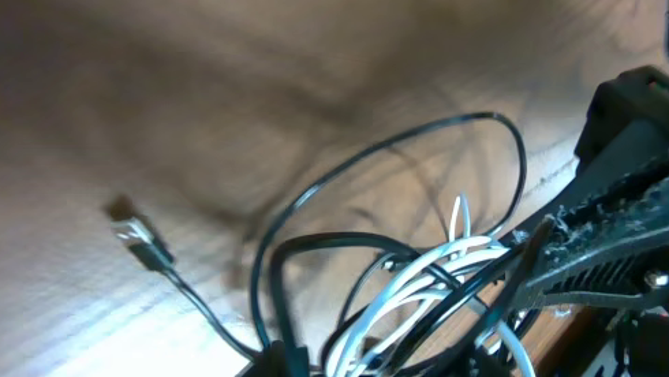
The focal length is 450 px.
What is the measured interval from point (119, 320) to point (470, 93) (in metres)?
0.254

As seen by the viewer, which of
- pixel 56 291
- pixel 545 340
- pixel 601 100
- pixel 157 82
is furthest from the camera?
pixel 545 340

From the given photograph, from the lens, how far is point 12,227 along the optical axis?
0.189m

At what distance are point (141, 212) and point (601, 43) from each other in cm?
40.8

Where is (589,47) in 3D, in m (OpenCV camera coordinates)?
(0.229, -0.128, 0.384)

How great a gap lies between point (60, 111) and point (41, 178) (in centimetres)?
2.9

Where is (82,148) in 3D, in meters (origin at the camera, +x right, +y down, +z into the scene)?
(-0.107, -0.017, 0.201)

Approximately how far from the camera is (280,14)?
0.807ft

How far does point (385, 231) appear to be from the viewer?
273 mm

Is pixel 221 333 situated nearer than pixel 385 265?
Yes

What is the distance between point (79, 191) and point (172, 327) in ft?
0.241

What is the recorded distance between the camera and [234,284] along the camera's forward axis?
0.753 ft

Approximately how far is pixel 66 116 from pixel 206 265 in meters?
0.088

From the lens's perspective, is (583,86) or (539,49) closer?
(539,49)

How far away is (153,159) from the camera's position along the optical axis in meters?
0.214

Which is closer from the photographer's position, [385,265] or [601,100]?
[601,100]

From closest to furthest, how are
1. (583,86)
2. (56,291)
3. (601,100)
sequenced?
(601,100)
(56,291)
(583,86)

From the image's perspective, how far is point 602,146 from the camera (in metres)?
0.166

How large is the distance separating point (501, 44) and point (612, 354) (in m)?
0.269

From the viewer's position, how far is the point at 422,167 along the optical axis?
11.40 inches

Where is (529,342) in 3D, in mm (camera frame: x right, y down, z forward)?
(154, 122, 333)

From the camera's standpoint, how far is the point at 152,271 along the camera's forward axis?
212mm

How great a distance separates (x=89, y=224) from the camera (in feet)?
0.661
